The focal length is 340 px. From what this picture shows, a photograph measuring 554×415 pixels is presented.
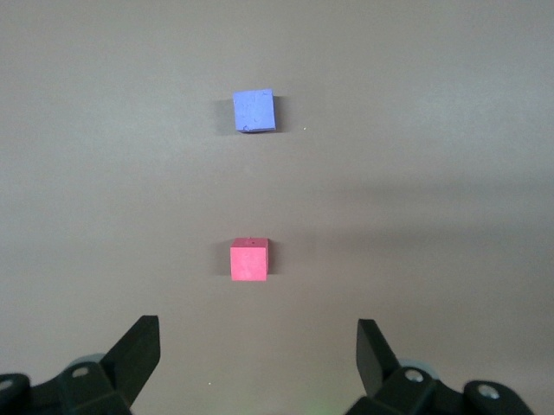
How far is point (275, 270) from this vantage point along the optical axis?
2.065 feet

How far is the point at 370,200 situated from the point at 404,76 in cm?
21.7

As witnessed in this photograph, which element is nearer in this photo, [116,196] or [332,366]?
[116,196]

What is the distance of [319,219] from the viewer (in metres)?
0.610

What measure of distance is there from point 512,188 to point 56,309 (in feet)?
2.903

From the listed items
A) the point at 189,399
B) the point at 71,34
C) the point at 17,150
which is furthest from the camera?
the point at 189,399

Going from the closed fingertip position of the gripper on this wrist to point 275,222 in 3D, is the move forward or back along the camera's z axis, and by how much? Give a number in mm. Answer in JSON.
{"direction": "forward", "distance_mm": 449}

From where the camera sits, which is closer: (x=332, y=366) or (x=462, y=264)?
(x=462, y=264)

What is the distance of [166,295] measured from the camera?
2.107 ft

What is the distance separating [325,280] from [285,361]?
0.614ft

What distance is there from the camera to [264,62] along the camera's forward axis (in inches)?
22.20

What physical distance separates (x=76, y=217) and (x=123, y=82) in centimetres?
26.1

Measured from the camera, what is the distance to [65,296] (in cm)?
64.6

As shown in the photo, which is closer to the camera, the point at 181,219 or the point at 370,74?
the point at 370,74

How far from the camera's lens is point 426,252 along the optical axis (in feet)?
2.028

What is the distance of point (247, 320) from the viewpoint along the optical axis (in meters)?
0.649

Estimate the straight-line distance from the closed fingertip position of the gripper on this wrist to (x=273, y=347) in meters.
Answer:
0.535

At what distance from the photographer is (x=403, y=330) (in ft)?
2.122

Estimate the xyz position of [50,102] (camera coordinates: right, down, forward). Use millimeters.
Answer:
(-400, -190, 580)

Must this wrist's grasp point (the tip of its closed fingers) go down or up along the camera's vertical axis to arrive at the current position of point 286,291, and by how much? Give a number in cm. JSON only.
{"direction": "down", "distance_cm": 9.1}

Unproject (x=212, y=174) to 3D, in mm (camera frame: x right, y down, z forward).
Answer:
(-120, -66, 599)

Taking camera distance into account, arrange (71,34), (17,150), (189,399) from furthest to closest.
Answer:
(189,399)
(17,150)
(71,34)

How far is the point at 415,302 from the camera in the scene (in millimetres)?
636

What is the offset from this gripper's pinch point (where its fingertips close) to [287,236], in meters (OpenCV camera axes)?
(0.025, -0.016, 0.453)

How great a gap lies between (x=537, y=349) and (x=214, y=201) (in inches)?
26.97

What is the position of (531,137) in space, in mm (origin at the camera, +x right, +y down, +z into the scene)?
(437, -128, 578)

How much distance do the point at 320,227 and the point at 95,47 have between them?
0.497 m
